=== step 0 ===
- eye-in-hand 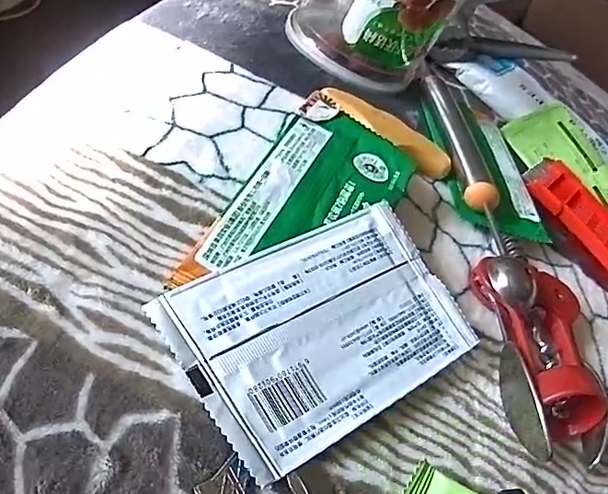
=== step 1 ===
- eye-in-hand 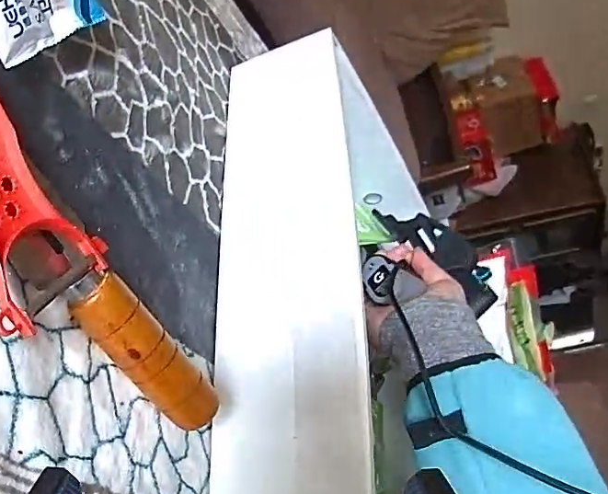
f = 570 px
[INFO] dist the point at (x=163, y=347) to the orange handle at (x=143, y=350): 1.1 cm.
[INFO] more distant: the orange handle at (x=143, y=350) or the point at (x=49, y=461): The orange handle at (x=143, y=350).
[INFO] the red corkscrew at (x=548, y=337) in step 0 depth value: 24.0 cm.
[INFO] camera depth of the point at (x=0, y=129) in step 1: 20.8 cm.
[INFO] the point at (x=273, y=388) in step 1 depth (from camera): 32.1 cm.
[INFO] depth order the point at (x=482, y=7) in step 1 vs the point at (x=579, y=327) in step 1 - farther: The point at (x=579, y=327) in step 1.
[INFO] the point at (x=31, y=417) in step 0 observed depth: 13.9 cm.
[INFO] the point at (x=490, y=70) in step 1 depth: 224.2 cm.
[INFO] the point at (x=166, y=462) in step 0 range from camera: 14.8 cm.
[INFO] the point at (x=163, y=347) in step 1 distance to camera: 25.7 cm.
